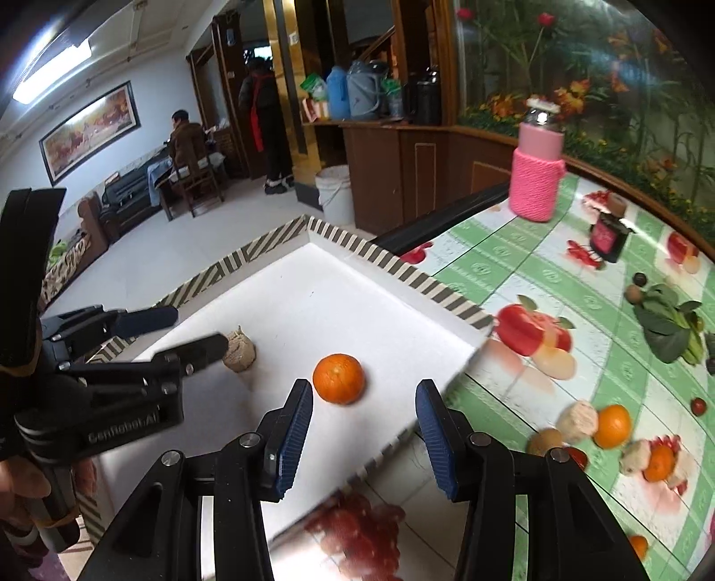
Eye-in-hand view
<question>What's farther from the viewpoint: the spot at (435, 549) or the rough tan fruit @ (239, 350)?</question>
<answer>The rough tan fruit @ (239, 350).</answer>
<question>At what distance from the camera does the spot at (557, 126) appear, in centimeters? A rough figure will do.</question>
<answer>23 centimeters.</answer>
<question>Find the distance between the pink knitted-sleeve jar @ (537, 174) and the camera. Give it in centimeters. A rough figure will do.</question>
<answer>28 centimeters.</answer>
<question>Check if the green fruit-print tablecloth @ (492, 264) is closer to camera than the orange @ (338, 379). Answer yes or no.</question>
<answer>No.</answer>
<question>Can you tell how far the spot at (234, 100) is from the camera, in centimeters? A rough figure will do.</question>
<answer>230 centimeters.</answer>
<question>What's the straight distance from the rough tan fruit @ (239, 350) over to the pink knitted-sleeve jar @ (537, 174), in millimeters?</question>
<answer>413 millimeters.</answer>
